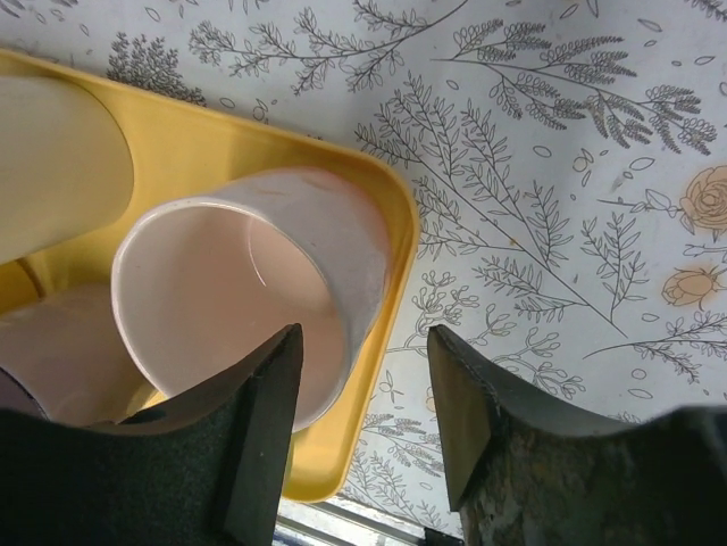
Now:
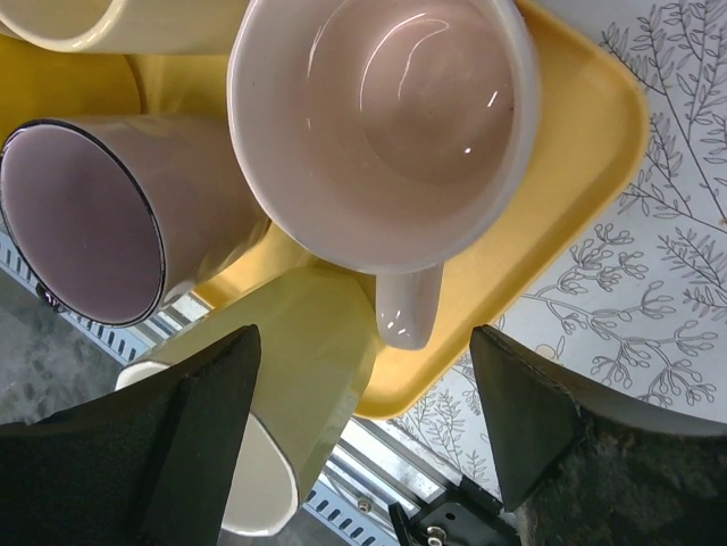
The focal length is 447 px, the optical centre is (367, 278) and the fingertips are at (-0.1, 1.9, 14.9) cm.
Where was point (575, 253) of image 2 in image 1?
[417, 302]
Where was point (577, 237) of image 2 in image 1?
[405, 288]
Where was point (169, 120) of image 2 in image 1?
[57, 300]
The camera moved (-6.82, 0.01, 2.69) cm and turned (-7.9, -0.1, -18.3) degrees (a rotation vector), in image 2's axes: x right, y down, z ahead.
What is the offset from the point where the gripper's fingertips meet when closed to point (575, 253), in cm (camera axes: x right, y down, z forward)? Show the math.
In image 1: (417, 302)
Lens distortion: small
Corrected for the turn = (417, 302) rotated by (7.9, 0.1, 18.3) degrees = (417, 256)
Shift in x = 417 - 575 = -158 px
Pixels from centre = 417 - 367 = 50 px
Depth = (focal length × move right - pixels from centre × move ahead) / shift = (447 × (-6.82) - 50 × 2.69) / (-158) = (-3048.54 - 134.5) / (-158) = -3183.04 / (-158) = 20.1 cm
Right of the camera = (x - centre x) × depth / focal length = (575 - 367) × 20.1 / 447 = 9.4 cm
Down from the camera = (y - centre y) × depth / focal length = (253 - 278) × 20.1 / 447 = -1.1 cm
Offset = (right, down, depth) - fingertips = (9.4, -1.1, 20.1) - (-0.1, 1.9, 14.9) = (9.5, -3.0, 5.2) cm
Would the fingertips close on that exact spot? no
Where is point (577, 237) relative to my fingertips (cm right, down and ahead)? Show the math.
In image 1: (405, 288)
Lens distortion: small
Corrected for the turn = (405, 288) rotated by (7.9, 0.1, 18.3) degrees = (411, 239)
Shift in x = 411 - 577 = -166 px
Pixels from centre = 411 - 367 = 44 px
Depth = (focal length × move right - pixels from centre × move ahead) / shift = (447 × (-6.82) - 44 × 2.69) / (-166) = (-3048.54 - 118.36) / (-166) = -3166.9 / (-166) = 19.1 cm
Right of the camera = (x - centre x) × depth / focal length = (577 - 367) × 19.1 / 447 = 9.0 cm
Down from the camera = (y - centre y) × depth / focal length = (237 - 278) × 19.1 / 447 = -1.8 cm
Offset = (right, down, depth) - fingertips = (9.0, -1.8, 19.1) - (-0.1, 1.9, 14.9) = (9.1, -3.7, 4.2) cm
Would the fingertips close on that exact spot? no
